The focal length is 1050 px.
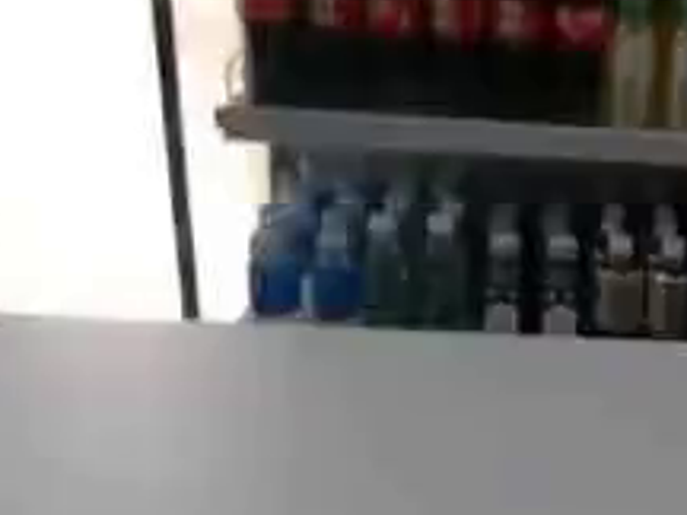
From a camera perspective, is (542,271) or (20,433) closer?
(20,433)

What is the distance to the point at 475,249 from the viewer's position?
136.7 cm

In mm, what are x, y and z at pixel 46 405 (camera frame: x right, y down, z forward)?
(-127, 67, 505)

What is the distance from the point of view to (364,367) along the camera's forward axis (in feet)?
1.73

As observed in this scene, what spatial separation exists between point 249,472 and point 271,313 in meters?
0.95

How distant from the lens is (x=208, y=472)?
443 millimetres

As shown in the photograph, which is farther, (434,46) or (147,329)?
(434,46)

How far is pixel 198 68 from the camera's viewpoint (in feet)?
6.37

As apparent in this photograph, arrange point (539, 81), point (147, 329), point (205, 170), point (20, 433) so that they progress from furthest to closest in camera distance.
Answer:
1. point (205, 170)
2. point (539, 81)
3. point (147, 329)
4. point (20, 433)

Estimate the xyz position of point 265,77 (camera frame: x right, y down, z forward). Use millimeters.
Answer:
(-84, -211, 1326)

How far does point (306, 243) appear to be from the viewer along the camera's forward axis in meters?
1.40

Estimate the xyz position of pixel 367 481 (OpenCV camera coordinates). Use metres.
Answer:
(0.010, 0.091, 0.430)

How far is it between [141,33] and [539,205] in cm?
86.1

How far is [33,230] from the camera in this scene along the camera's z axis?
7.068ft

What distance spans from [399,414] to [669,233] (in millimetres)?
940

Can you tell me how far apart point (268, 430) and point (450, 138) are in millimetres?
846

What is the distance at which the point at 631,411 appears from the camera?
0.47 meters

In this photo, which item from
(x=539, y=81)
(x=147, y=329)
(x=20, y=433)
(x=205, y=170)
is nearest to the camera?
(x=20, y=433)

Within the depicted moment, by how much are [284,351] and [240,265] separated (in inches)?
56.15

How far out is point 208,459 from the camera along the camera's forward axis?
17.86 inches

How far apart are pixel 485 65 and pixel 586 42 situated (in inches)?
4.86

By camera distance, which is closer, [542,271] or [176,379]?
[176,379]

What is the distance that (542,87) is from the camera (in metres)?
1.26
